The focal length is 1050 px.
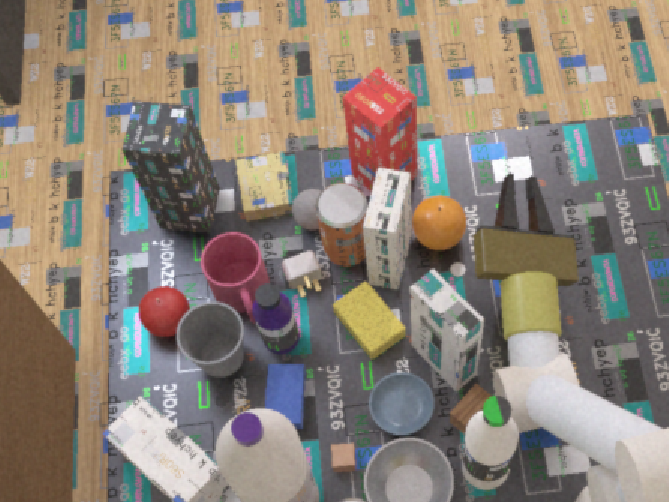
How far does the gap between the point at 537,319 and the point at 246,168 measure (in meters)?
0.483

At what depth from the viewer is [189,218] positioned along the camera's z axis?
1.444 metres

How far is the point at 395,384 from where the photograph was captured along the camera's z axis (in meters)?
1.351

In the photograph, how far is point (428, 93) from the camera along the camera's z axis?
236.1 centimetres

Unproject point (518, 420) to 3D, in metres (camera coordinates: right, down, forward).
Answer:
(0.215, 0.199, 1.217)

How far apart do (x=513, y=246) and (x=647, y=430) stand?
14.06 inches

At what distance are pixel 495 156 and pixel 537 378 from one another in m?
0.401

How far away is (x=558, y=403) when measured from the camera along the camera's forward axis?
1.142 metres

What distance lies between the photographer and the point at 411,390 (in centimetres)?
134.9

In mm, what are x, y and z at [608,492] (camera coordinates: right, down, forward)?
(285, 252, 1076)

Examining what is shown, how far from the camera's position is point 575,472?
4.228ft

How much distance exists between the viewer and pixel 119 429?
127.5 centimetres

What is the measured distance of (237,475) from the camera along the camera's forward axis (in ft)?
3.509

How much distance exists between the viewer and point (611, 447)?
1021 millimetres

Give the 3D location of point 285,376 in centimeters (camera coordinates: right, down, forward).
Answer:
(-6.2, 16.2, 135.0)
